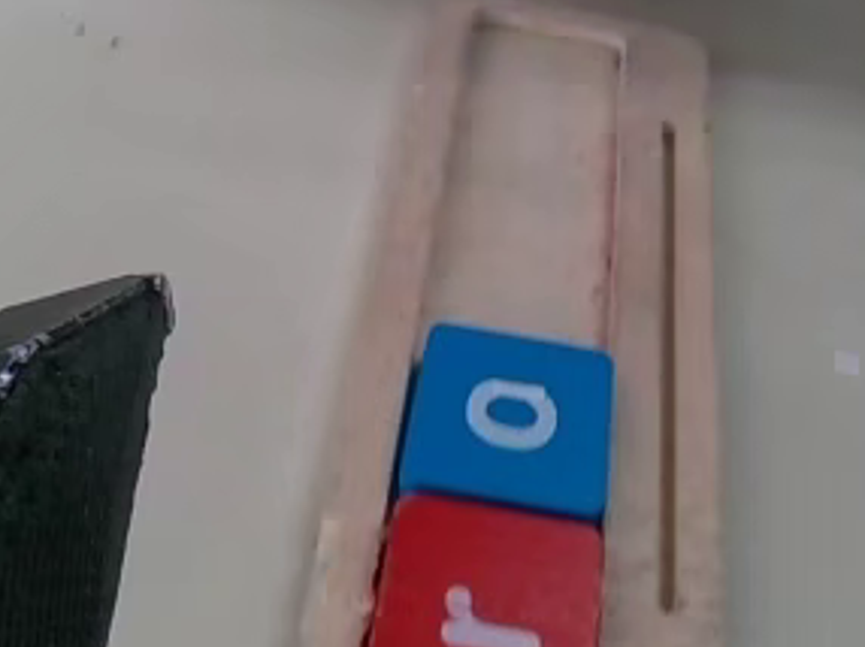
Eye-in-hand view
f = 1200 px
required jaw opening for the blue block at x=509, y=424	3 cm.
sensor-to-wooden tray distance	23 cm.
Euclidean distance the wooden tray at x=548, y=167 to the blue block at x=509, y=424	6 cm.
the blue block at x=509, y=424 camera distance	18 cm.
